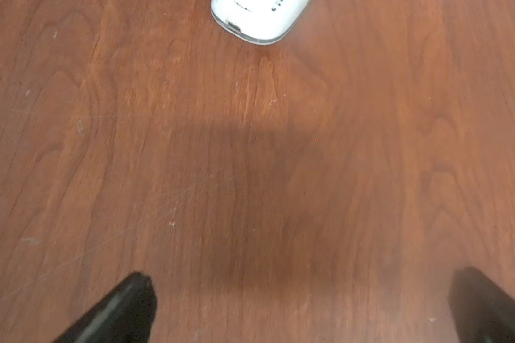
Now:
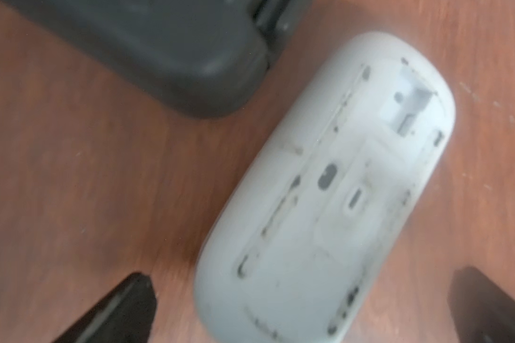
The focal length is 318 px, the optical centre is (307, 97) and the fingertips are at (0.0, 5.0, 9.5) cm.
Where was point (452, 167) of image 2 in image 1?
out of view
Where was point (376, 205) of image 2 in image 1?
out of view
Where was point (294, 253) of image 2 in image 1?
out of view
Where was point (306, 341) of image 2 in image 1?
[261, 12]
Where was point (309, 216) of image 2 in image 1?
out of view
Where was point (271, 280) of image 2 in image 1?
out of view
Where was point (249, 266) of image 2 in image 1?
out of view
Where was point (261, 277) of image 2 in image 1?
out of view
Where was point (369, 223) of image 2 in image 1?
out of view
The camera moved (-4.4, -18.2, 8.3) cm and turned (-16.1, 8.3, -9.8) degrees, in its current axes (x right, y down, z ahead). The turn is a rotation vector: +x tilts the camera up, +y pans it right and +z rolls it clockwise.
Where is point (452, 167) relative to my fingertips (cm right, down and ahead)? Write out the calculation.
Match in image 1: out of view, so can't triangulate
Depth ≈ 14.2 cm
Right of the camera ≈ 6.5 cm
Down from the camera ≈ 2.9 cm
From the fingertips = (right, down, depth) - fingertips = (6.5, 2.9, 14.2) - (0.0, 5.0, 9.5) = (6.5, -2.1, 4.7) cm
Between the fingers? no
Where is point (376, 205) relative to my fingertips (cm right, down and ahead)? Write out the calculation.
Match in image 1: out of view, so can't triangulate
Depth ≈ 10.4 cm
Right of the camera ≈ 2.3 cm
Down from the camera ≈ 3.3 cm
From the fingertips = (right, down, depth) - fingertips = (2.3, 3.3, 10.4) - (0.0, 5.0, 9.5) = (2.3, -1.7, 0.9) cm
Between the fingers? no
